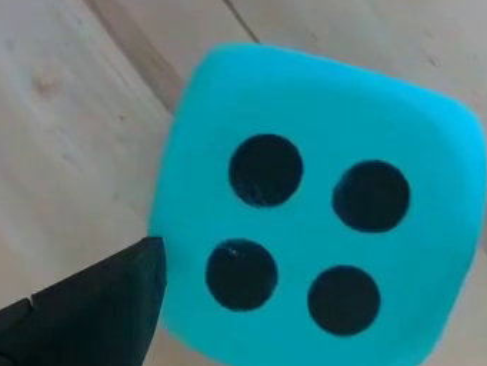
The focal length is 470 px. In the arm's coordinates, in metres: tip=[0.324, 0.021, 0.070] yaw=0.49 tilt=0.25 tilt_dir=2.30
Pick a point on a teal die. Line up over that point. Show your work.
Teal die: pixel (316, 219)
Spot straight below the gripper: (349, 262)
Offset right in the image ≈ -0.008 m
Offset up in the image ≈ 0.010 m
Image right, in the arm's axes = (cos(yaw), sin(yaw)) = (cos(0.49), sin(0.49)) = (0.882, 0.471)
Image up, in the arm's axes = (-sin(yaw), cos(yaw)) = (-0.471, 0.882)
Move = offset right × image right + offset up × image up = -0.008 × (0.882, 0.471) + 0.010 × (-0.471, 0.882) = (-0.012, 0.005) m
Goal = tip + move = (0.324, 0.021) + (-0.012, 0.005) = (0.312, 0.026) m
Distance to move = √((-0.012)² + 0.005²) = 0.013 m
Lined up before moving (within 0.02 m)? 0.013 < 0.02, so yes
